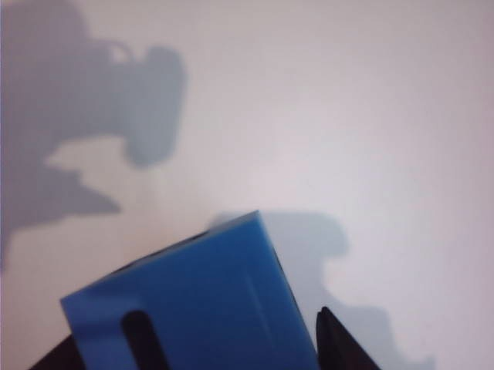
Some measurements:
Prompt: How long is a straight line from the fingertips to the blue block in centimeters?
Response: 2.5 cm.

